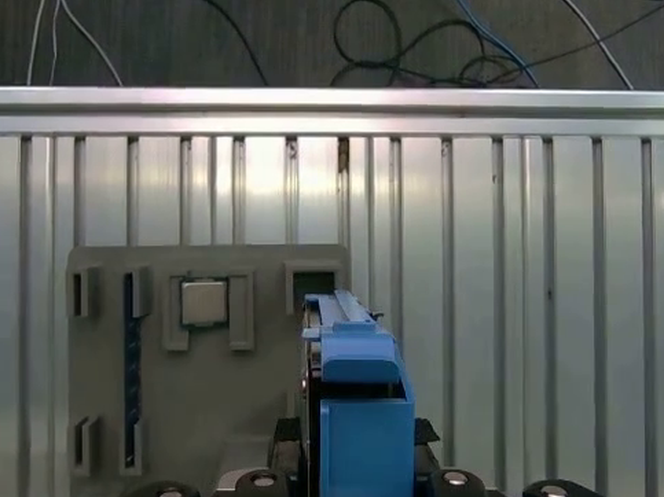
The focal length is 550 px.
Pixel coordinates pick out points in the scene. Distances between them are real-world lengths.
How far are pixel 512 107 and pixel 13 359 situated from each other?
1.395 ft

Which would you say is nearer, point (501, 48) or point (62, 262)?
point (62, 262)

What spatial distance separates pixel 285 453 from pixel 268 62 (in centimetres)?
122.6

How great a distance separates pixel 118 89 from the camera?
1.322ft

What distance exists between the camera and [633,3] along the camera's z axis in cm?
132.2

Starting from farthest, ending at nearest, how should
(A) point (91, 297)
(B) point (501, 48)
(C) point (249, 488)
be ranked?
(B) point (501, 48), (A) point (91, 297), (C) point (249, 488)

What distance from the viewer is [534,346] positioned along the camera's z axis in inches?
16.90

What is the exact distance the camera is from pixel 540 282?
0.429 m

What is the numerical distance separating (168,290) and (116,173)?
99mm

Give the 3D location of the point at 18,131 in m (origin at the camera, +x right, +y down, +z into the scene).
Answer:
(-0.236, -0.088, 0.398)

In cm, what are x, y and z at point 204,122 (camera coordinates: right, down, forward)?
(-9.7, -9.6, 40.9)

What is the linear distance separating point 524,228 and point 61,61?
1.185 m

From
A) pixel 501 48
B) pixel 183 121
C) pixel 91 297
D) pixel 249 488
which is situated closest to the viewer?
pixel 249 488

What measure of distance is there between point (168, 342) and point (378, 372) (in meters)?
0.300

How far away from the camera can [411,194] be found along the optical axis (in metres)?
0.422

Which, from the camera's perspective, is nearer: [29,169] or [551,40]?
[29,169]

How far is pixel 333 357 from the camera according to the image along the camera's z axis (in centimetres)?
12.1

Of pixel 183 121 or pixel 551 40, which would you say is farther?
pixel 551 40

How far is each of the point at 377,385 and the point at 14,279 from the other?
1.216 ft

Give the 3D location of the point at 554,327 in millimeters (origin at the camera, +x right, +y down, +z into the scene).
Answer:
(173, 61, 430)

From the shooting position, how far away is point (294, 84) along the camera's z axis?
1.258 m

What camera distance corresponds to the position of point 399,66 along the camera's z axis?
1275 millimetres

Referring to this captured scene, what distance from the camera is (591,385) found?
0.432 metres
